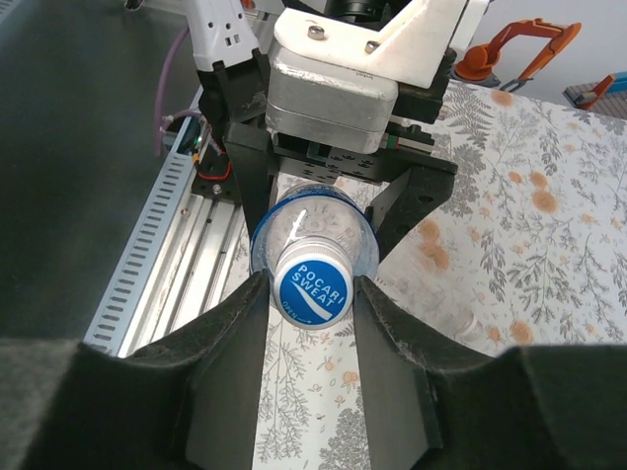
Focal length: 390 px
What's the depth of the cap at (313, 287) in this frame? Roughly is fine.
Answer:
Approx. 14 cm.
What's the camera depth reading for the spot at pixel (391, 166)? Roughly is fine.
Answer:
Approx. 19 cm.
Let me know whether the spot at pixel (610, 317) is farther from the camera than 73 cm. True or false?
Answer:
False.
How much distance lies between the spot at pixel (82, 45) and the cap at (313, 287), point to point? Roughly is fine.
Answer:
Approx. 69 cm.
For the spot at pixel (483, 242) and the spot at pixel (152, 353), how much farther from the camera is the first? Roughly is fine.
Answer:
Approx. 47 cm.
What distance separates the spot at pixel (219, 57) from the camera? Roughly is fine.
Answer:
Approx. 41 cm.
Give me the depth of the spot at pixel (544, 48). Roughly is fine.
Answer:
Approx. 68 cm.
